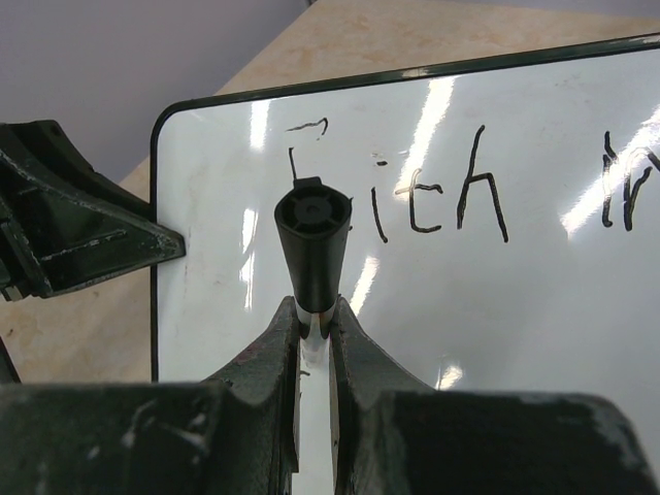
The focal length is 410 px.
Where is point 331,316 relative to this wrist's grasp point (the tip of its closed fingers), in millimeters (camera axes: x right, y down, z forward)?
(4, -1, -29)

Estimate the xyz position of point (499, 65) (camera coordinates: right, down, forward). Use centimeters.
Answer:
(7.4, -8.1, 17.5)

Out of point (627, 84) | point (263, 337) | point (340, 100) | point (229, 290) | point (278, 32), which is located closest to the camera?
point (263, 337)

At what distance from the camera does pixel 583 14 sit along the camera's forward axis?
0.449 meters

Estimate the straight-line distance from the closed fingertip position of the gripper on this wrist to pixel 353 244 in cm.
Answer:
6.4

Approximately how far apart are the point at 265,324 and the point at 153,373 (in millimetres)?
100

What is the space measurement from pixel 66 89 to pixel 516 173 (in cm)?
58.2

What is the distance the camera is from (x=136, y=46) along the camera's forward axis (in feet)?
1.843

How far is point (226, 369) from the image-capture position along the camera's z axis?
0.085 meters

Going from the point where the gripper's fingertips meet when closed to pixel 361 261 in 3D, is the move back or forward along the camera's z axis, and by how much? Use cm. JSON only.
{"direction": "forward", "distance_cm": 5.6}

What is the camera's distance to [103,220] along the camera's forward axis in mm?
242

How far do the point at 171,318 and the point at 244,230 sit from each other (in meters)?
0.081

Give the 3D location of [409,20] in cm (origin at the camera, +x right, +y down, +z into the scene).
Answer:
(11.1, -31.9, 55.3)

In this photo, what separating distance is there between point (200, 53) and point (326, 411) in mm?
607

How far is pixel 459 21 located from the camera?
1.693ft

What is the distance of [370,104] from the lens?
201 mm

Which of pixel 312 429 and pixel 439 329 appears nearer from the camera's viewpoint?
pixel 439 329

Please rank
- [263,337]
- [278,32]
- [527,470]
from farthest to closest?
[278,32] > [263,337] > [527,470]

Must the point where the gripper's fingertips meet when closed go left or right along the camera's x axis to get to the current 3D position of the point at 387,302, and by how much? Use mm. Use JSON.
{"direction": "right", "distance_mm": 32}

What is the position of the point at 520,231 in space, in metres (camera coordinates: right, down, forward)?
(0.082, -0.008, 0.174)

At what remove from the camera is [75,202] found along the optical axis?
23.3cm

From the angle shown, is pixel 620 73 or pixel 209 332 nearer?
pixel 620 73

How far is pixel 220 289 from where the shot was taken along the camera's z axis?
243mm

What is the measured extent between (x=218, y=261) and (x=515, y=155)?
17.0 cm

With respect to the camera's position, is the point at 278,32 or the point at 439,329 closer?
the point at 439,329

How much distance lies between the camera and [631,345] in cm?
15.6

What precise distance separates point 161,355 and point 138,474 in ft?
0.853
